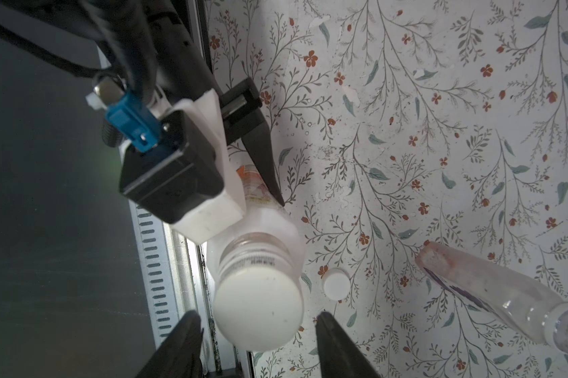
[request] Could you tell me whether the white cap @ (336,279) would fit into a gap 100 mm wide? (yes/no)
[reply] yes
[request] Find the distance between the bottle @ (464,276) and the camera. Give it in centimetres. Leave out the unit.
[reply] 26.0
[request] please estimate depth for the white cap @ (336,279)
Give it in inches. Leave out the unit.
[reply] 12.7
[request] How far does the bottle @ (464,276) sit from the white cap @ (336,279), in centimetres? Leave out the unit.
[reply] 14.3
